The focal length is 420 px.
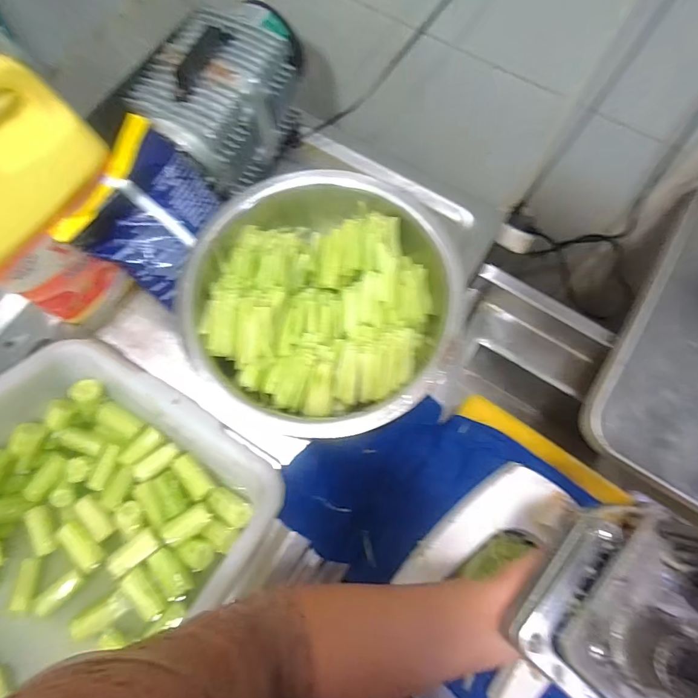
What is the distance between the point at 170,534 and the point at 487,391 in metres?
0.52

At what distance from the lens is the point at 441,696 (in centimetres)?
48.8

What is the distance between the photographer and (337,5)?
648 millimetres

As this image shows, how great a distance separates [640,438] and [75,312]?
0.70 metres

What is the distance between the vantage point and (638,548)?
288 mm

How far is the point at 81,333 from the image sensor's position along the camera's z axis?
58.8 centimetres

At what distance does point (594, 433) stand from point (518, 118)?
463 mm

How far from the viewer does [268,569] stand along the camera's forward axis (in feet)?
1.65

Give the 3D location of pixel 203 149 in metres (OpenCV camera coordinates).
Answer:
(-0.184, -0.253, 0.526)

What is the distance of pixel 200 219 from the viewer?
52.7 centimetres

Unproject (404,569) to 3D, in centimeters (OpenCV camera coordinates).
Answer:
(6.3, 24.9, 46.9)

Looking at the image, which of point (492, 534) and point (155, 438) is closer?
point (492, 534)

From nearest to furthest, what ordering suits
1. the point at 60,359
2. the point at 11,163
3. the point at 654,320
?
the point at 11,163 → the point at 654,320 → the point at 60,359

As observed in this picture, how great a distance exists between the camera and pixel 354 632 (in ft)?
0.97

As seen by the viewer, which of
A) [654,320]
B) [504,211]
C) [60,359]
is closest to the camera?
[654,320]

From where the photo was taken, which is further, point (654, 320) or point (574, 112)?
point (574, 112)

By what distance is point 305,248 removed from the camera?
0.56 meters

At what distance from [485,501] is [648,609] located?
0.21m

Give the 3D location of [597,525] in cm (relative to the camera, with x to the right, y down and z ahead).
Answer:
(19.1, 13.5, 31.8)

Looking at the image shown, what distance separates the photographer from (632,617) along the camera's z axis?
27.5 cm

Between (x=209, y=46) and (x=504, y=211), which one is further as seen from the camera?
(x=504, y=211)

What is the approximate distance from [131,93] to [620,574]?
0.71 metres

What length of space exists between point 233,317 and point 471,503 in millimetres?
358
